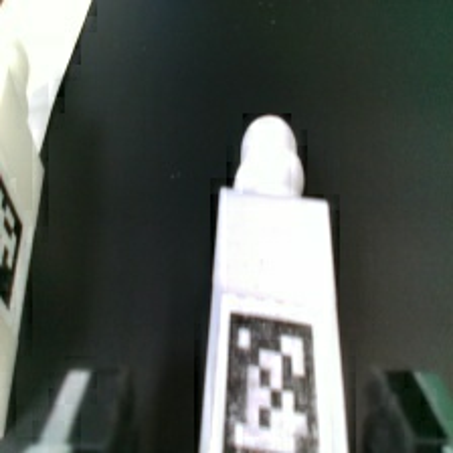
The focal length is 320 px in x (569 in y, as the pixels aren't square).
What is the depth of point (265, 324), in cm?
7.3
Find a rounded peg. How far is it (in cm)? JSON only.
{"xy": [274, 146], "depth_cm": 10.1}
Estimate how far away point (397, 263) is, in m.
0.120
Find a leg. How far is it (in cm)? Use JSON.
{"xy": [274, 304], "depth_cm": 7.5}
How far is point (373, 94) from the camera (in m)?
0.157
